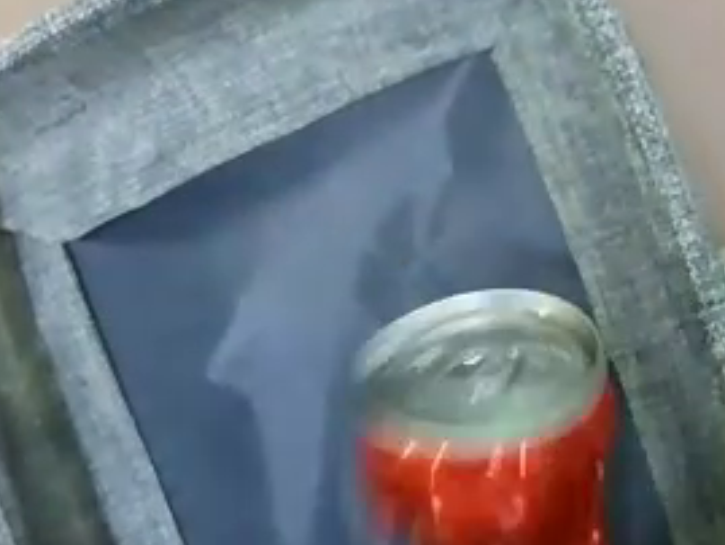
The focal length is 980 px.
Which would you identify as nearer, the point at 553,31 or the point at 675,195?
the point at 675,195

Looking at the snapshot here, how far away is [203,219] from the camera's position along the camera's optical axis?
12.88 inches

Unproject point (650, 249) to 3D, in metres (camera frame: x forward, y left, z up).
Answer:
(0.286, -0.086, 0.008)

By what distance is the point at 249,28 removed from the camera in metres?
0.300

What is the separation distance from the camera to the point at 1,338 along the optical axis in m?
0.311

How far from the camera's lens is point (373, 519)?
1.039 feet

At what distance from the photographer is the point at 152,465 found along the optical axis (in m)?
0.333

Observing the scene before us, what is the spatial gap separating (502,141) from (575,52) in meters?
0.037

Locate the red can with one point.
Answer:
[489, 530]

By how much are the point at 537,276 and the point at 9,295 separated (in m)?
0.177

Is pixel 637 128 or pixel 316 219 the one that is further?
pixel 316 219

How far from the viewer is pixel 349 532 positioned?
31.9 cm

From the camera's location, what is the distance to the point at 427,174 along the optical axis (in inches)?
12.20

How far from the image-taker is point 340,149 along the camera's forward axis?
0.316m

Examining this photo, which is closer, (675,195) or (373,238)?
(675,195)

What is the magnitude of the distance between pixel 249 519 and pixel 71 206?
12.5 cm

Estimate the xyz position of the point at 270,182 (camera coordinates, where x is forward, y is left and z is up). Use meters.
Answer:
(0.321, 0.030, 0.030)

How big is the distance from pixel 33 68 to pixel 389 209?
0.119m
